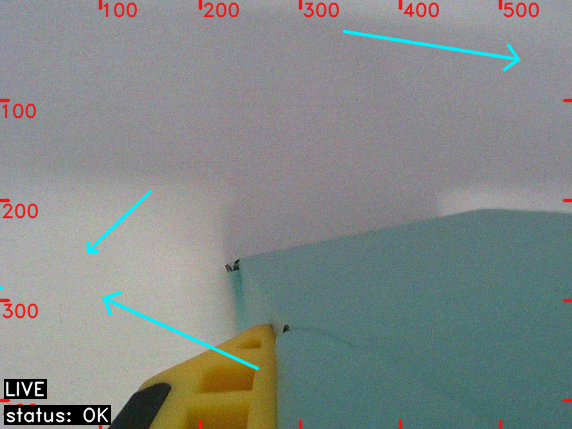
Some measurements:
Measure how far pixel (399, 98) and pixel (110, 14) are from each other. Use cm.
It comes to 19.2 cm.
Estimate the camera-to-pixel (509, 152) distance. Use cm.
I'd estimate 27.7 cm.
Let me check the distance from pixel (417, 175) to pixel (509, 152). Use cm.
Somewhere around 9.0 cm.
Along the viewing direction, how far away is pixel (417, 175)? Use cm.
25.1 cm from the camera.
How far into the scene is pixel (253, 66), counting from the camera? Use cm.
Maybe 22.2 cm.
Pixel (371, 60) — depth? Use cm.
24.7 cm or so.
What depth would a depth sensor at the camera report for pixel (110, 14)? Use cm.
It's roughly 20.0 cm from the lens.
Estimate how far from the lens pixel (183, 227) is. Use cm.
20.3 cm or so.
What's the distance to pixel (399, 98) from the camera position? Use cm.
It's roughly 25.2 cm from the lens.
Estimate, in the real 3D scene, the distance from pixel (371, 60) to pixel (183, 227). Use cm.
Around 17.2 cm.
